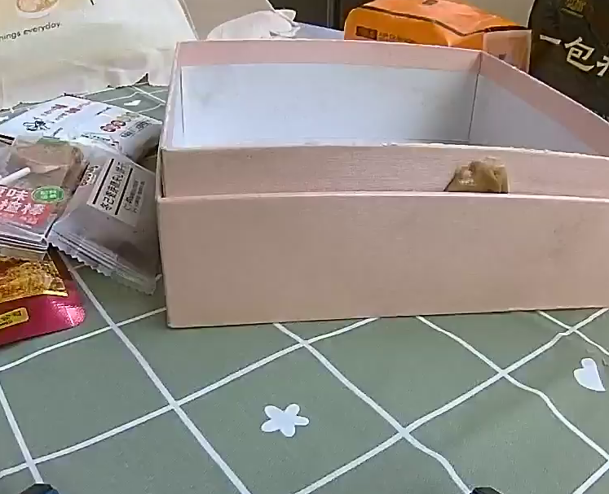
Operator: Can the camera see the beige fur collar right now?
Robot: No.
Operator: If I'm looking through this camera, how far away is the spot at 319,2? In mm, please. No need to be exact.
Robot: 1908
